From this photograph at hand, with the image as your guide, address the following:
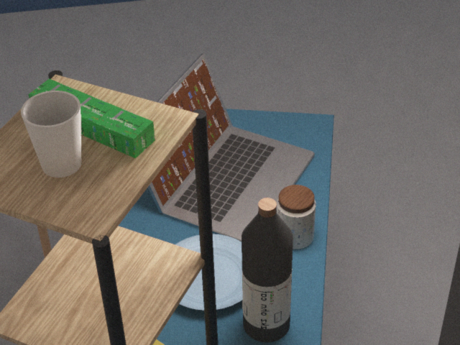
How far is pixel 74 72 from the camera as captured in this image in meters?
3.823

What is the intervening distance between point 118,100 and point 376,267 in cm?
186.7

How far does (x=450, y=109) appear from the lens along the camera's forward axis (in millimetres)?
3580

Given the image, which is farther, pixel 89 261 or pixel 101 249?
pixel 89 261

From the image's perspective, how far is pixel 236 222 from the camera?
74.12 inches

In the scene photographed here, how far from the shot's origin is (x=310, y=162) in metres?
2.031

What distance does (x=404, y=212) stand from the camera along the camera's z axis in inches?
124.47

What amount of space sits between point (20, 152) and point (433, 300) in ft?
6.424

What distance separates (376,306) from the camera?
2.855 metres

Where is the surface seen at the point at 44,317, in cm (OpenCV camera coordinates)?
(-27.5, 21.5, 134.7)

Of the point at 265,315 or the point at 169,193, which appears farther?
the point at 169,193

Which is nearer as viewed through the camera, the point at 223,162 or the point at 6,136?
the point at 6,136

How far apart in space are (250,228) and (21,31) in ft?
9.222

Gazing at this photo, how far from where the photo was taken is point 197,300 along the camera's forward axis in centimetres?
173.5

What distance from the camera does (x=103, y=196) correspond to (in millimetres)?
1124

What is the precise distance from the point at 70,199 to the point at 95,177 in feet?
0.160

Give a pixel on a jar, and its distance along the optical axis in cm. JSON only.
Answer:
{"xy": [297, 213], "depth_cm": 177.1}

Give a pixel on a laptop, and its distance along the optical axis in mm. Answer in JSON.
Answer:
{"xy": [231, 161], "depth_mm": 2023}

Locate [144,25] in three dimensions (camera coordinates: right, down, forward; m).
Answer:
(-0.382, -0.659, 4.077)
